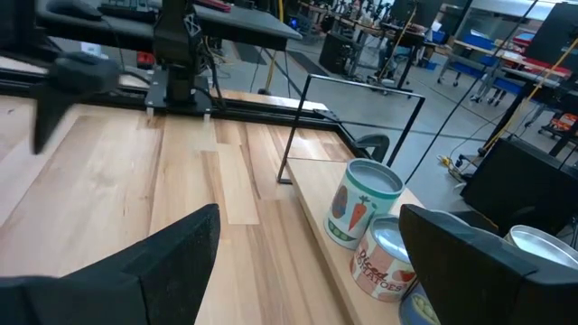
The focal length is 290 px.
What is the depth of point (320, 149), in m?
0.620
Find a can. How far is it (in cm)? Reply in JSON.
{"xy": [372, 186], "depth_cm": 31.1}
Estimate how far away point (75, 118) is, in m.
0.495
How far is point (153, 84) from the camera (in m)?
0.625
